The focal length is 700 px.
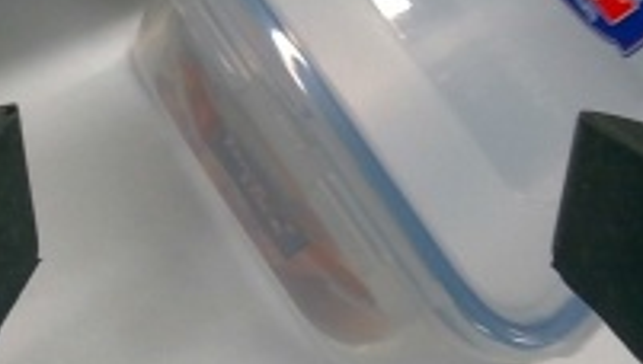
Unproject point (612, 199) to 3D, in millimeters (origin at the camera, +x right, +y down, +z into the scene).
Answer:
(38, 2, 97)

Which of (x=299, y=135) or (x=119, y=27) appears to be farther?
(x=119, y=27)

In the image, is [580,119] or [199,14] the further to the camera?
[199,14]

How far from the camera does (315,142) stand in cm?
12.9

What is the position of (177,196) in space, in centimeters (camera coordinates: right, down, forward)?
(-3.8, 0.4, 18.0)

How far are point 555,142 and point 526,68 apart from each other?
0.055ft

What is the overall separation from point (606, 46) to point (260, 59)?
84mm

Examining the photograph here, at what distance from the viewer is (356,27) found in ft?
0.435

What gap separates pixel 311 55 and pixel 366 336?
7.8 cm

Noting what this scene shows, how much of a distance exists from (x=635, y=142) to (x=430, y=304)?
4.6 centimetres

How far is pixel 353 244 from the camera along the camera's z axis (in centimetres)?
13.6

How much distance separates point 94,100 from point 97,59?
13 millimetres

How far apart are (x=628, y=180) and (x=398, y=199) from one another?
0.042 metres

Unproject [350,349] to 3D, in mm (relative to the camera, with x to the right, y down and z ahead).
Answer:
(7, 44, 183)

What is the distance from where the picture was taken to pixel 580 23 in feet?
0.534

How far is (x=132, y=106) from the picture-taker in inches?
7.24

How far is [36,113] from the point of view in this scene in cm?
17.1

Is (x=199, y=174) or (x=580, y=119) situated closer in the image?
(x=580, y=119)

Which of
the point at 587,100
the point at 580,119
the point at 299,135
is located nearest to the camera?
the point at 580,119

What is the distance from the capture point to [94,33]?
0.187 meters

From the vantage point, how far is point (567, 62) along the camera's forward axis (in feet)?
0.510

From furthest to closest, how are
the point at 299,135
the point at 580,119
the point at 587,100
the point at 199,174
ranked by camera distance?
the point at 199,174, the point at 587,100, the point at 299,135, the point at 580,119

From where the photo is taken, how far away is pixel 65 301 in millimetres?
158
